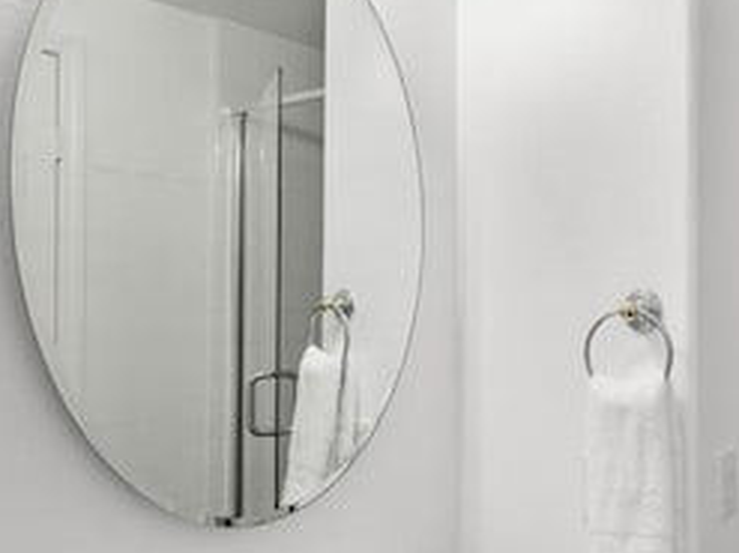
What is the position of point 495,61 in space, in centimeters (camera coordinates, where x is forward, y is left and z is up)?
(153, -23, 38)

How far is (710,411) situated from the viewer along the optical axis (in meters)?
1.30

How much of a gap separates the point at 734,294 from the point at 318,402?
0.72 m

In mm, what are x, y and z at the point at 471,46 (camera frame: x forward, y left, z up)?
(1565, -196, 419)

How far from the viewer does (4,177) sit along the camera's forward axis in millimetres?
1065

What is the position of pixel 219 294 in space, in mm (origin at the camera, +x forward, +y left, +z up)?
(1238, 185, -27)

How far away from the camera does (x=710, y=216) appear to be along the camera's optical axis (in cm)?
131

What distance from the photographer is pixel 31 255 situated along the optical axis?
1064 millimetres

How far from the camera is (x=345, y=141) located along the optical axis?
139cm

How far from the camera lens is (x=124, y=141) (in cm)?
117

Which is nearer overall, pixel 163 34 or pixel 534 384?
pixel 163 34

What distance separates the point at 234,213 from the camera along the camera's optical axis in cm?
126

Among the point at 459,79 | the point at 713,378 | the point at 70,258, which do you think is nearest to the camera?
the point at 70,258

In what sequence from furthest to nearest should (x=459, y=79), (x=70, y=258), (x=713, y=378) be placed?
(x=459, y=79)
(x=713, y=378)
(x=70, y=258)

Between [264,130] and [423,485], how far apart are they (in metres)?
0.65

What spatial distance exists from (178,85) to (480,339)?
65 centimetres

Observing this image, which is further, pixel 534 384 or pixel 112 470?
pixel 534 384

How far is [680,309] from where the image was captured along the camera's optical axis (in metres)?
1.25

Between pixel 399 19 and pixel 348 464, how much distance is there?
0.75 metres

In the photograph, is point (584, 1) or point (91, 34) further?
point (584, 1)

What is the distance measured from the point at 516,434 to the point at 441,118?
1.92ft

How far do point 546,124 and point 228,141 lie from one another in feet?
1.73

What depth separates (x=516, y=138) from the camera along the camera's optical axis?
1.49 meters
